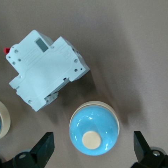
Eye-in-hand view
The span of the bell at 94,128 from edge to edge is 0.058 meters.
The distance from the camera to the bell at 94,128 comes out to 0.144 meters.
